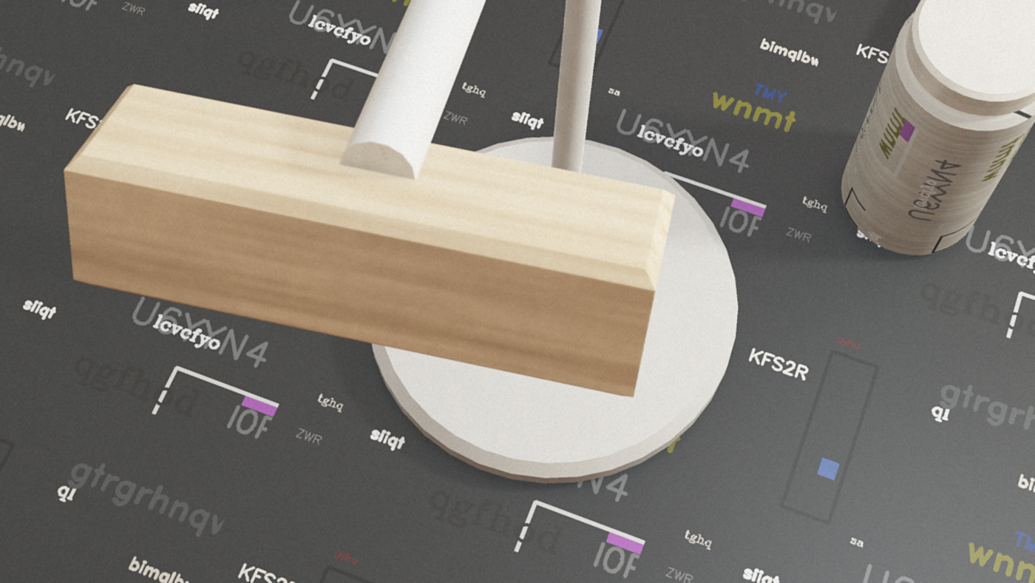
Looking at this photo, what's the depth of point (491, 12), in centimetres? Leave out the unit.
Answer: 78.3
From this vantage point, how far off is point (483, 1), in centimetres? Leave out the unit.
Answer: 27.6
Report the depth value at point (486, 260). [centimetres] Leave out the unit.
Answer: 23.4
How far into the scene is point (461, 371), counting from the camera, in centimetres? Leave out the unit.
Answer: 68.8
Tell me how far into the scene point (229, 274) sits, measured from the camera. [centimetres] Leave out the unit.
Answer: 24.5
